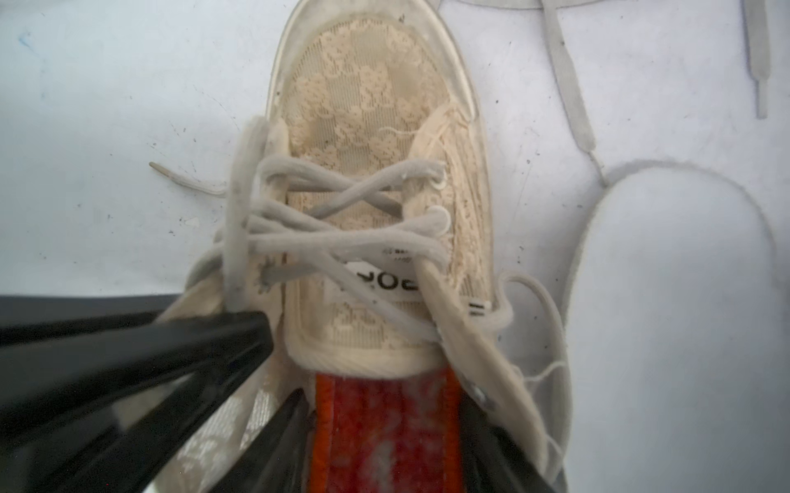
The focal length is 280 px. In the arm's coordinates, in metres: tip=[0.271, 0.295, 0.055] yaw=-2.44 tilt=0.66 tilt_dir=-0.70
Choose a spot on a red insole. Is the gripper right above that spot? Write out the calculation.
Red insole: pixel (384, 436)
Spot straight below the gripper: (386, 403)
Offset right in the image ≈ -0.001 m
Offset up in the image ≈ -0.010 m
Image right, in the arm's axes = (cos(yaw), sin(yaw)) = (cos(-2.44), sin(-2.44)) = (-0.764, -0.645)
Image up, in the arm's axes = (-sin(yaw), cos(yaw)) = (0.645, -0.764)
Move = offset right × image right + offset up × image up = -0.001 × (-0.764, -0.645) + (-0.010) × (0.645, -0.764) = (-0.006, 0.008) m
New position = tip + move = (0.271, 0.295) + (-0.006, 0.008) = (0.265, 0.303) m
Length of the move = √((-0.006)² + 0.008²) = 0.010 m
Lined up (within 0.02 m)? 0.010 < 0.02, so yes
